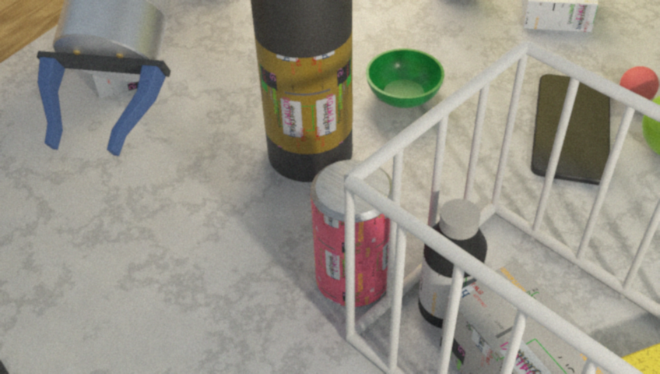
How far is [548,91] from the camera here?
2.815 feet

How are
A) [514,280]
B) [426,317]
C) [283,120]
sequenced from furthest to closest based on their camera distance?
[283,120] > [426,317] > [514,280]

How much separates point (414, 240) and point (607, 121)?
260 millimetres

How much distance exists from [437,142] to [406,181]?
0.647ft

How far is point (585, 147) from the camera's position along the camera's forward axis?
0.798 meters

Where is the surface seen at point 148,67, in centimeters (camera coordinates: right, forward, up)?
(-13.2, 57.0, 8.7)

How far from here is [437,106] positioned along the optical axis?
0.559 meters

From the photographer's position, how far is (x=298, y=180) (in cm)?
78.5

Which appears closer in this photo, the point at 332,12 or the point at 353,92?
the point at 332,12

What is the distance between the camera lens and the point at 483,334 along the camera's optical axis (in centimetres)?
57.7

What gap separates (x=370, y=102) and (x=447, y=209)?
29.4 centimetres

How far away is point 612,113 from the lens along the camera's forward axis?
0.844 m

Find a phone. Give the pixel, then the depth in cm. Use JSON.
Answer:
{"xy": [580, 135], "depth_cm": 81.0}

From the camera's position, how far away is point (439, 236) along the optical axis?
478 mm

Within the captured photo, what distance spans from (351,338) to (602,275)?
22.9 cm

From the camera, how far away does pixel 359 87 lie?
88.2 centimetres

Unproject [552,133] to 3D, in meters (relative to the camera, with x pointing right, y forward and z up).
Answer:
(0.230, 0.813, 0.055)

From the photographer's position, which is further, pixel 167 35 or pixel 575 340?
pixel 167 35

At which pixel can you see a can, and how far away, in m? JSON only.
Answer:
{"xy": [365, 236], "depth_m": 0.609}
